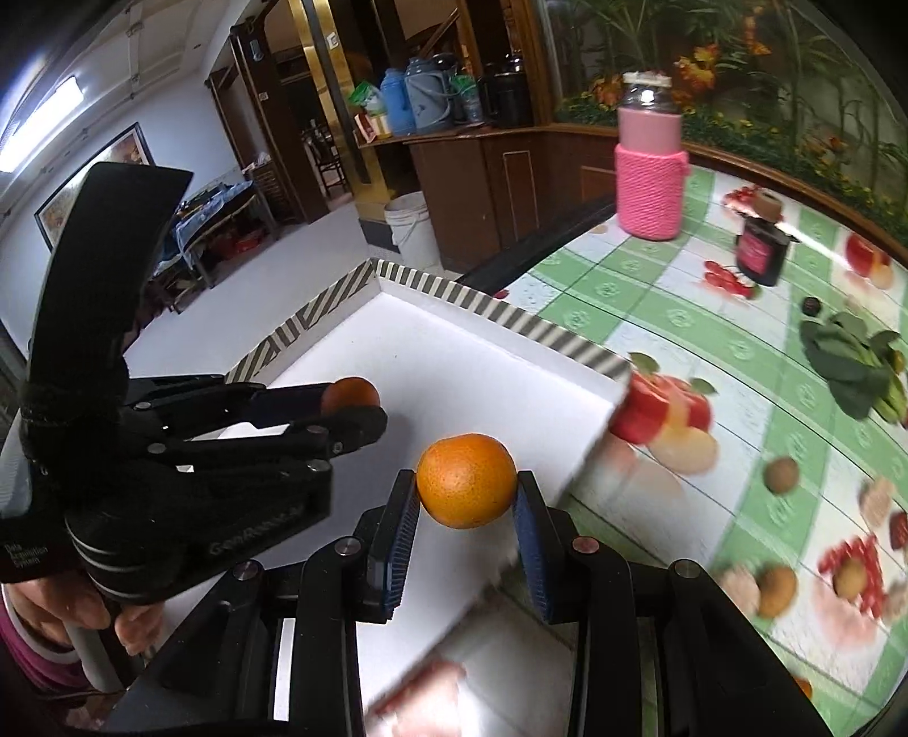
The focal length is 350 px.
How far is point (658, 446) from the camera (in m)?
0.178
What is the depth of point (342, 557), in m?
0.073
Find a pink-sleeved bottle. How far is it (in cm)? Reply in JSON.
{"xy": [651, 160], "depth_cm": 24.5}
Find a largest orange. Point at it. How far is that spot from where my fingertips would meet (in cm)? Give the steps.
Where the fingertips would meet: pixel (466, 486), depth ≈ 12.9 cm
Largest orange: pixel (465, 474), depth ≈ 10.1 cm
Forward = object depth - fingertip depth = 10.1 - 12.9 = -2.8 cm
Right of the fingertips ≈ -0.1 cm
Down from the fingertips ≈ -1.2 cm
Straight-line distance = √(forward² + right² + down²) = √((-2.8)² + (-0.1)² + (-1.2)²) = 3.0 cm
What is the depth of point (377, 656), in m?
0.128
